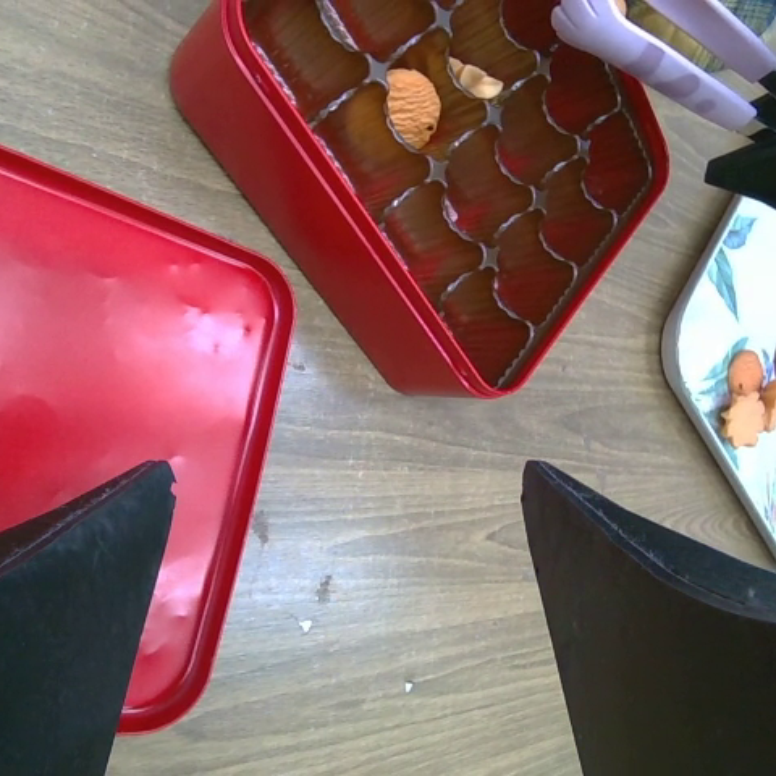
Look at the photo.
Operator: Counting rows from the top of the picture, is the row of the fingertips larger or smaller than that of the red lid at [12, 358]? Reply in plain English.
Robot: The row number is larger for the fingertips.
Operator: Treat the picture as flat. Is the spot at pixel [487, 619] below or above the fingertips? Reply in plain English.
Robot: The spot at pixel [487, 619] appears below the fingertips in the picture.
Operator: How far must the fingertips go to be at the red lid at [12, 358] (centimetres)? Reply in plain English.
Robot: roughly 13.5 cm
